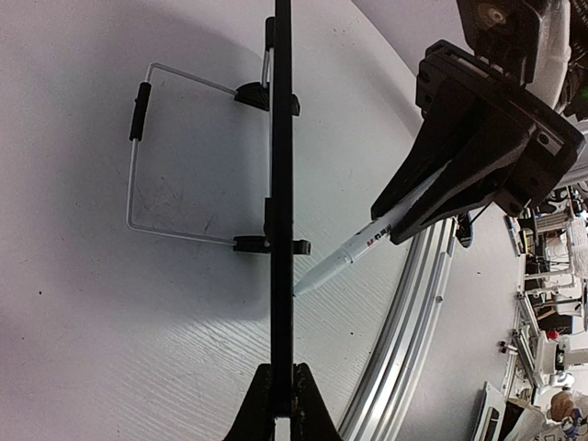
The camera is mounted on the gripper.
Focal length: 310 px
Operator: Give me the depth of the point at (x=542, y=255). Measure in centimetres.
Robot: It's about 291.4 cm away.
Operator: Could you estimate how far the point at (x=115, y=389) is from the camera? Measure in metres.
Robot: The point at (x=115, y=389) sits about 0.191 m away.
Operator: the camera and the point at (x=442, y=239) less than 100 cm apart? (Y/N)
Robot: Y
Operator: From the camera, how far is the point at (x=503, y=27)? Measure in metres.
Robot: Maybe 0.079 m.
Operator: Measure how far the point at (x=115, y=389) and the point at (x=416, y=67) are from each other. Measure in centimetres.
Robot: Roughly 75.9 cm.
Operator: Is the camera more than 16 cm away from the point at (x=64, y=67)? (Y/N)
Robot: Y
